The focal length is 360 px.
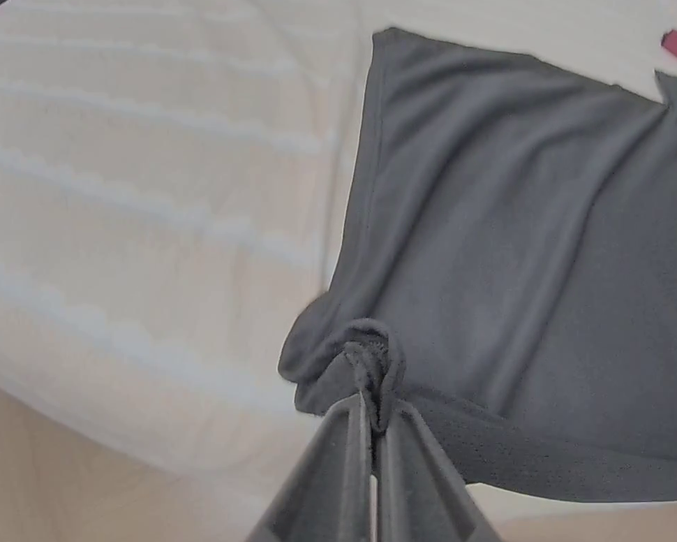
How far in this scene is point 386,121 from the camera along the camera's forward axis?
0.25m

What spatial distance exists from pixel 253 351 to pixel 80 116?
232mm

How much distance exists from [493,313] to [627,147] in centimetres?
23.8

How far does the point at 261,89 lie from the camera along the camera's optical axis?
260 millimetres

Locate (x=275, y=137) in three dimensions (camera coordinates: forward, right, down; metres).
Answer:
(0.238, -0.045, -0.091)

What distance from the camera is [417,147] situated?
0.769ft

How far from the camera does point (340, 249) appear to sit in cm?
20.3

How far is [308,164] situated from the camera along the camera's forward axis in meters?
0.23

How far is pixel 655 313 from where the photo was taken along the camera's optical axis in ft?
0.63

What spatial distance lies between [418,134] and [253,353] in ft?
0.59

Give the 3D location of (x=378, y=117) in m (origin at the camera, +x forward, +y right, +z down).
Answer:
(0.249, 0.028, -0.111)

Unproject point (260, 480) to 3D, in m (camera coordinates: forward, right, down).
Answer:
(0.188, -0.044, 0.115)

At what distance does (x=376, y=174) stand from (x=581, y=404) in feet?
0.59

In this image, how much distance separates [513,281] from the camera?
7.68 inches

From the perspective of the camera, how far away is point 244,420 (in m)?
0.17

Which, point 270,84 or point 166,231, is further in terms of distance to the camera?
point 270,84

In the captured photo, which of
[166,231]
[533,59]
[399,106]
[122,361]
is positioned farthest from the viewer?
[533,59]

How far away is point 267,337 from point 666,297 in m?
0.26

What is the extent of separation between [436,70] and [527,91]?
0.291 ft

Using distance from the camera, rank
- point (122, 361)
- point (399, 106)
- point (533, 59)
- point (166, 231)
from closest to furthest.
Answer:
point (122, 361) < point (166, 231) < point (399, 106) < point (533, 59)

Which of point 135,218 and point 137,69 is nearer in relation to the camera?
point 135,218

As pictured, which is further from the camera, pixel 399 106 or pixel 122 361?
pixel 399 106

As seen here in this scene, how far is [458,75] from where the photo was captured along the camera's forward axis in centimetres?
27.8
